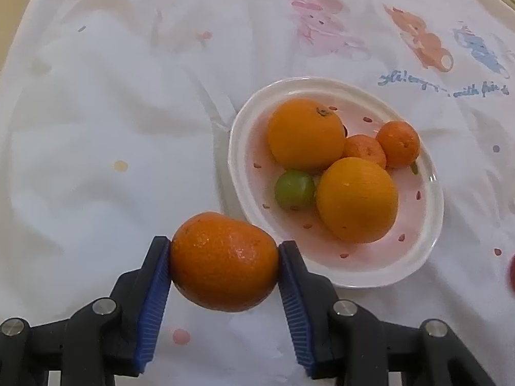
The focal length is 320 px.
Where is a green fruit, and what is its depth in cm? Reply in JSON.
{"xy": [293, 187], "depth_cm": 22.6}
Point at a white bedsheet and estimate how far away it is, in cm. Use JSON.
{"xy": [174, 0], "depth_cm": 33.9}
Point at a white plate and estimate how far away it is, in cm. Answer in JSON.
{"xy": [387, 260], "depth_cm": 20.9}
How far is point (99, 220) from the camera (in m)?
0.200
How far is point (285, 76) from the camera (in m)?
0.301
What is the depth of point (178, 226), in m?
0.211
